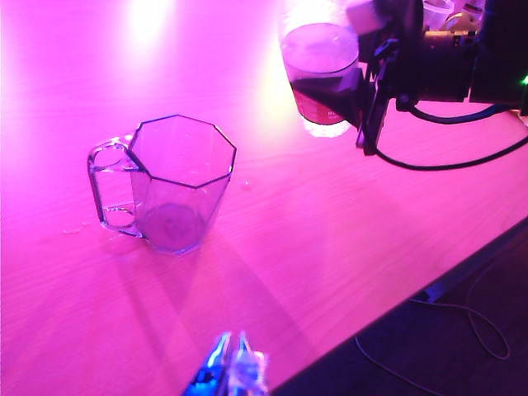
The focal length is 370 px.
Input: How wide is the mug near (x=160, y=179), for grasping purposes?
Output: 10.0cm
